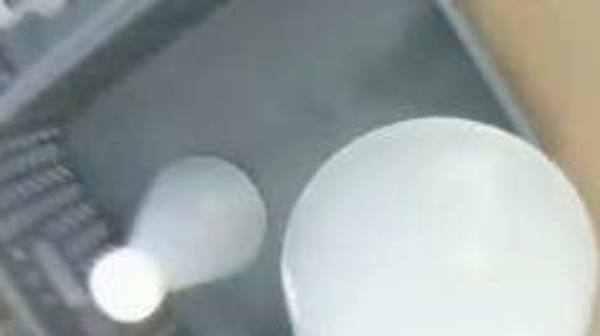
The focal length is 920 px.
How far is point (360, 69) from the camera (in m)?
0.563
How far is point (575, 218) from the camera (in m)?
0.222
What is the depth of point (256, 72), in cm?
57.8
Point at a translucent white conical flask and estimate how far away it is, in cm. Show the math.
Location: (198, 228)
Endpoints: (138, 216), (223, 276)
Size in the image = √((223 - 138)² + (276 - 216)²) = 104 px
Actual size ≈ 6.5 cm
Distance = focal length · actual size / size in the image = 920 · 6.5 / 104 = 57.5 cm
